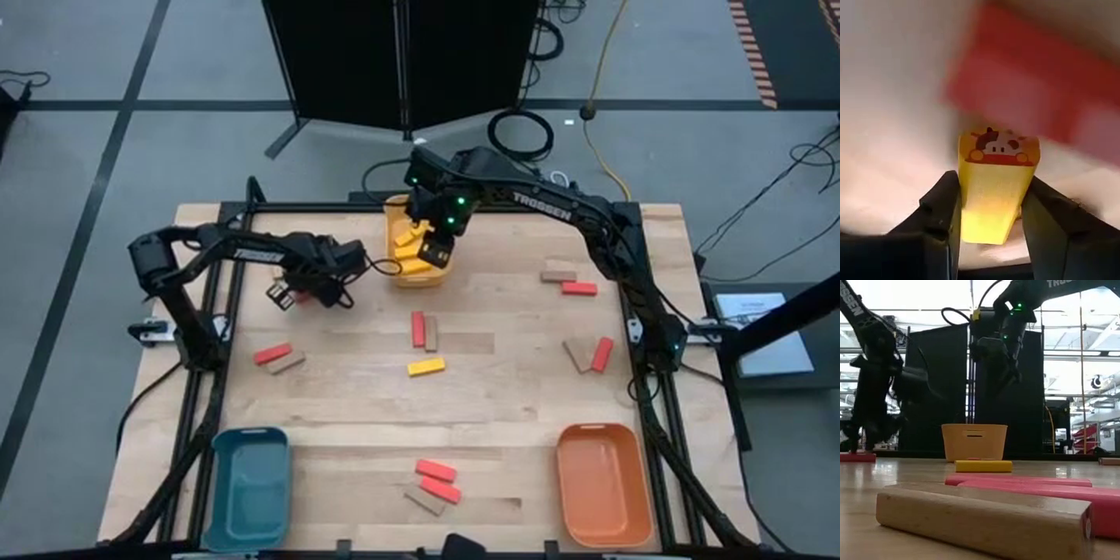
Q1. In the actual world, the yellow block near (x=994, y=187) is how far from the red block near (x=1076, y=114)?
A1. 0.035 m

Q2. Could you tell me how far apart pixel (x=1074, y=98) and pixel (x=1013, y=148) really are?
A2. 0.024 m

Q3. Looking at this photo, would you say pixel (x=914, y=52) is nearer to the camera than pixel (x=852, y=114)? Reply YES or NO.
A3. YES

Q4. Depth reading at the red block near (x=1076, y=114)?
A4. 0.069 m

